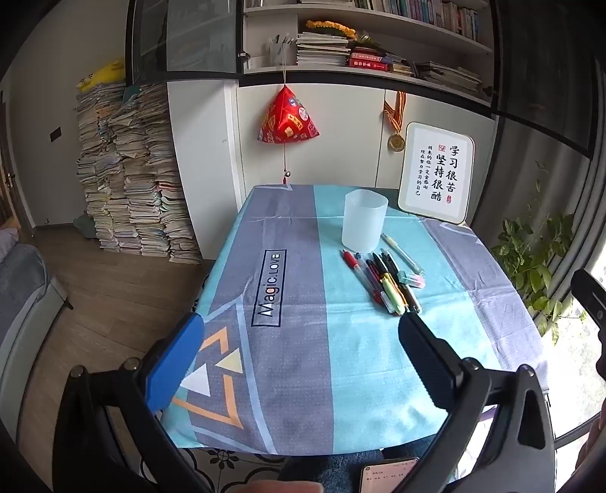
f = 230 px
1. Can you see a frosted translucent pen cup? Write 1 for yes and 0 for no.
1
2. At which pixel can you see a framed calligraphy board, and how far away, in inches?
(436, 173), 20 in
3. Locate a red hanging ornament with one point.
(288, 118)
4. How far does the surface at (372, 372) lie from the point of view of this shot (inches)? No need to be exact. Leave out the unit.
9
